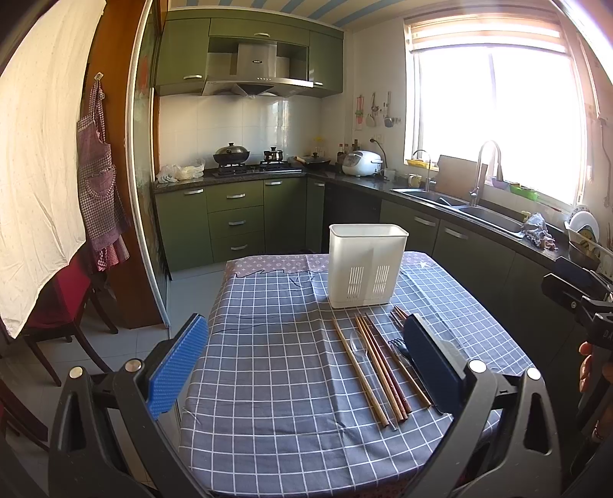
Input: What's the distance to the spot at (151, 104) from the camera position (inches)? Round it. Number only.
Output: 51
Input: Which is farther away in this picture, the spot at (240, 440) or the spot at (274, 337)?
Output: spot at (274, 337)
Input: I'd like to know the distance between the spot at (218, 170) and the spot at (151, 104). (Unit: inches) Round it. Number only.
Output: 35
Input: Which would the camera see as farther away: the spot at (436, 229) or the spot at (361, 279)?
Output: spot at (436, 229)
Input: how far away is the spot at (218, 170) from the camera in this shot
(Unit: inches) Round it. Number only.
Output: 77
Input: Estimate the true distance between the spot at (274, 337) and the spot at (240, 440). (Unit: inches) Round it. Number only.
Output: 8
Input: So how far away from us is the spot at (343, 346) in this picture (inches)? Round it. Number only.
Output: 15
